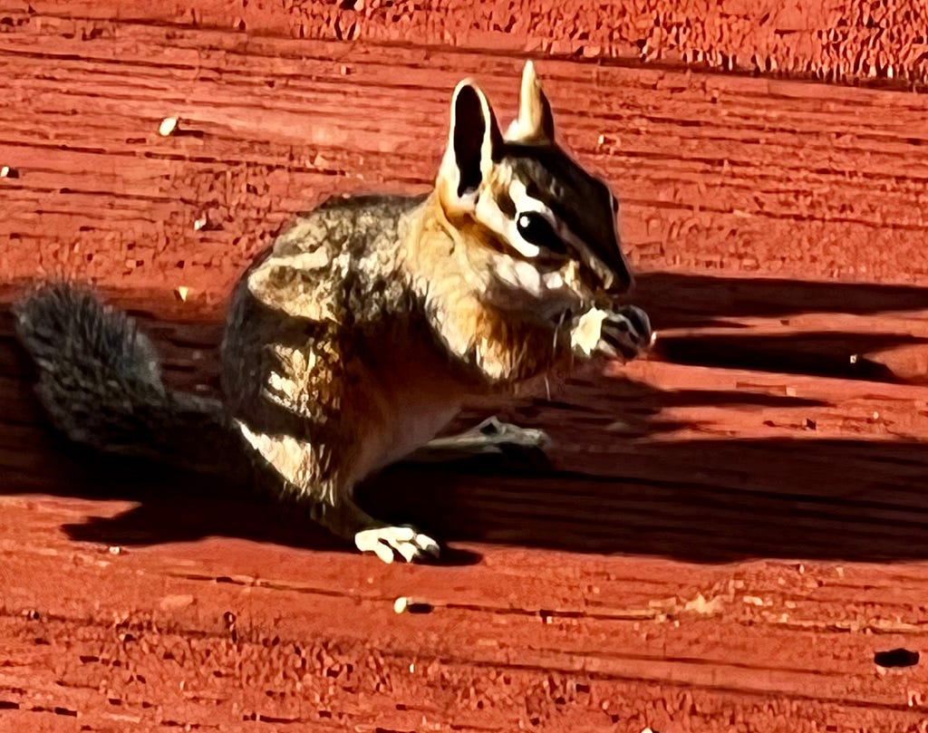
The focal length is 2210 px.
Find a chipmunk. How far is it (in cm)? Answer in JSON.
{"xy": [372, 325], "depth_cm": 36.1}
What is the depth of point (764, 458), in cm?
38.9
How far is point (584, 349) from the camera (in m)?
0.352
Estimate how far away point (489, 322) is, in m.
0.358
